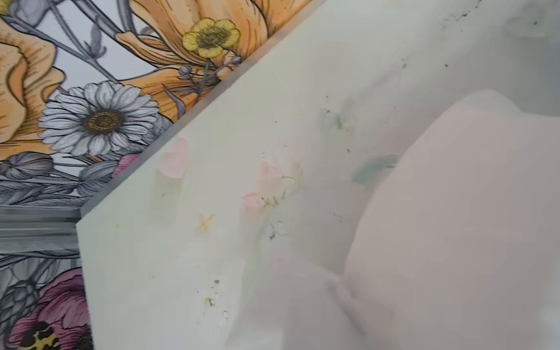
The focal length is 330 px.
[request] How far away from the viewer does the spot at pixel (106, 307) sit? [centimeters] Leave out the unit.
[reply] 48.4
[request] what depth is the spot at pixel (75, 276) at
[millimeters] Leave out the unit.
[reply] 569
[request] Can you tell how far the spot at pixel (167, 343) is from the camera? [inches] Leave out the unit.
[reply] 16.7
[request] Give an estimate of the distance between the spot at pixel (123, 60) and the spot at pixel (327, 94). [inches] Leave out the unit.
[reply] 8.9
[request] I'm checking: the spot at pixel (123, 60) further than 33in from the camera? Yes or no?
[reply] no
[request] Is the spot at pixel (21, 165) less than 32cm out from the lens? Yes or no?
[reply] no
